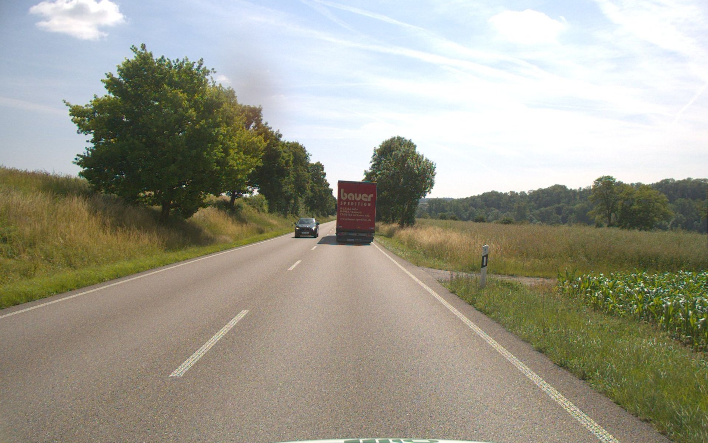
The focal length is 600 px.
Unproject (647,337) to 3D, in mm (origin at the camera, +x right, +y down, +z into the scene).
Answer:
(3869, 1536, 8000)

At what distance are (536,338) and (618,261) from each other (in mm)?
16757

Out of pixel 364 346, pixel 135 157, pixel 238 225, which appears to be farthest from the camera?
pixel 238 225

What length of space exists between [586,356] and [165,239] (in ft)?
76.1

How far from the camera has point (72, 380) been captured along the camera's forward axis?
5.63 meters

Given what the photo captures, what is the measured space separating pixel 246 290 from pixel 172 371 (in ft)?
22.0

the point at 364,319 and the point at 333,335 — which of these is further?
the point at 364,319

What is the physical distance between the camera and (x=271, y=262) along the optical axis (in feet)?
67.4

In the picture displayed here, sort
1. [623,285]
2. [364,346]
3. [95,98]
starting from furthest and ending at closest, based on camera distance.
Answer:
[95,98] > [623,285] > [364,346]

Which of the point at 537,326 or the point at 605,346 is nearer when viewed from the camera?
the point at 605,346

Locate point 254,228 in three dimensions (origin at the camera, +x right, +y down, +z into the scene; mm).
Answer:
(-9111, 845, 51387)

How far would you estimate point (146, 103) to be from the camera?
29.2 meters

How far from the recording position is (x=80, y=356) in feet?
21.9

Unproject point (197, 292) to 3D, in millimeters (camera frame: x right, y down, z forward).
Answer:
(-3373, 1465, 12327)

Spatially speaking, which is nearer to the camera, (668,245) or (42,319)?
(42,319)

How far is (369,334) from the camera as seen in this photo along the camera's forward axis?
798 cm

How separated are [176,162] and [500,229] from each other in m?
17.3

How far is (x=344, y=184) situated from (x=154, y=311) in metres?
28.6

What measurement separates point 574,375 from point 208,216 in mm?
40261

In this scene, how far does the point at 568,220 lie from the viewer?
1102 inches

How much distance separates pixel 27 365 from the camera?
6121 mm

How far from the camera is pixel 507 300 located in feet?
34.5

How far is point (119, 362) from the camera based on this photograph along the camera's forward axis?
6.35 metres
